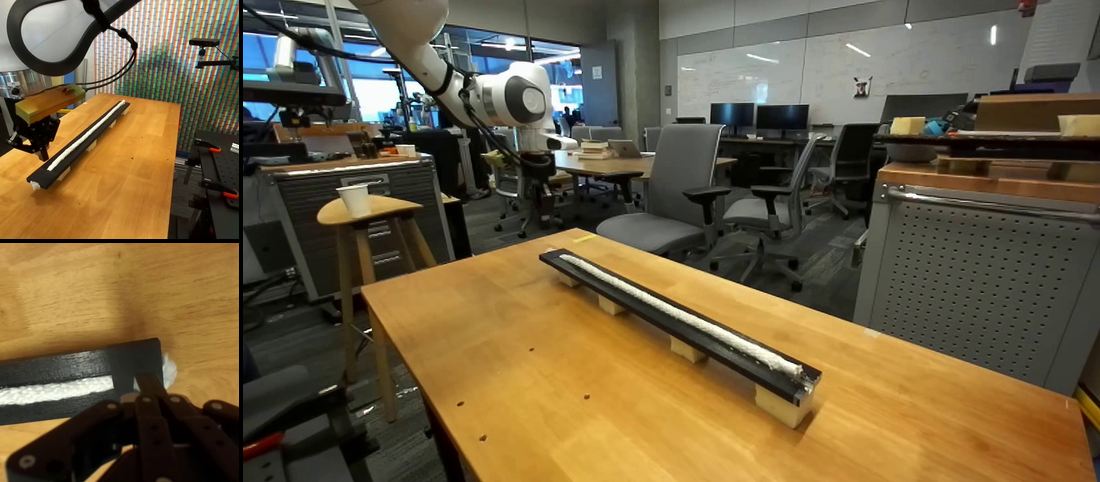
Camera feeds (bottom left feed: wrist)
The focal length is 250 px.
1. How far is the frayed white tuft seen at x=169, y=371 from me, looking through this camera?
Around 243 mm.
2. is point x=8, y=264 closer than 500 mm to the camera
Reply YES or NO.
YES.
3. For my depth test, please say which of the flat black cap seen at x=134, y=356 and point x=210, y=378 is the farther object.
Point x=210, y=378.
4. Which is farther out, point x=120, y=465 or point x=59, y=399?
Point x=59, y=399.
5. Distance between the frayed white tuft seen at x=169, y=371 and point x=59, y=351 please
Around 129 mm.
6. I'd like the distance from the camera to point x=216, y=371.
Around 301 mm.
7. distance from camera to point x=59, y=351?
Around 289 mm.
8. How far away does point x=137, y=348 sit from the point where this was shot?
Around 233 mm.
